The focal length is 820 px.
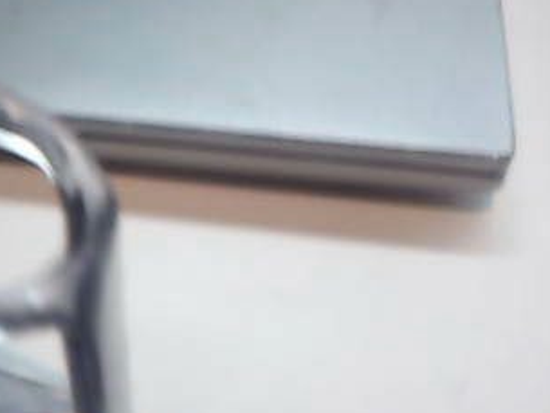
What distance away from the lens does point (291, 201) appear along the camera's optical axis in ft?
0.644

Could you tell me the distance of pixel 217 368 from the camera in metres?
0.170

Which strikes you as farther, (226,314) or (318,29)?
(318,29)

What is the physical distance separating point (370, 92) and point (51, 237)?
3.18 inches

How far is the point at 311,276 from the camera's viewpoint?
184 mm

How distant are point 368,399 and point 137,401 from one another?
0.046 meters

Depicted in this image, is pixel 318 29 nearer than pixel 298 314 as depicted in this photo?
No

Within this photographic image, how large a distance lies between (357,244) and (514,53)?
0.078 meters

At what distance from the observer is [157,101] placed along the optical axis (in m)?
0.186

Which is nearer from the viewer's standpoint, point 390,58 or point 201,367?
point 201,367

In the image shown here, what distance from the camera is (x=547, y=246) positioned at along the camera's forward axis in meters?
0.192

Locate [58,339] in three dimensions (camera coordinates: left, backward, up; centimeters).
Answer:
(4.5, -17.1, -2.8)

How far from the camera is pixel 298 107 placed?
0.187 meters

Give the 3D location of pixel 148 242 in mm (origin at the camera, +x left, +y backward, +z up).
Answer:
(29, -188, -8)

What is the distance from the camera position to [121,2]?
206mm

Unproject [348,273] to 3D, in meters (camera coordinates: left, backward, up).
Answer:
(-0.016, -0.185, -0.015)

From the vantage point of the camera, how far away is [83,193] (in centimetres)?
19.4

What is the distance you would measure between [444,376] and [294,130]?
5.9 centimetres

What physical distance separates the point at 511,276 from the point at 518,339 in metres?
0.015

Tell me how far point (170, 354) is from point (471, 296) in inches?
2.57

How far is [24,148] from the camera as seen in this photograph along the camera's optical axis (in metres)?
0.194
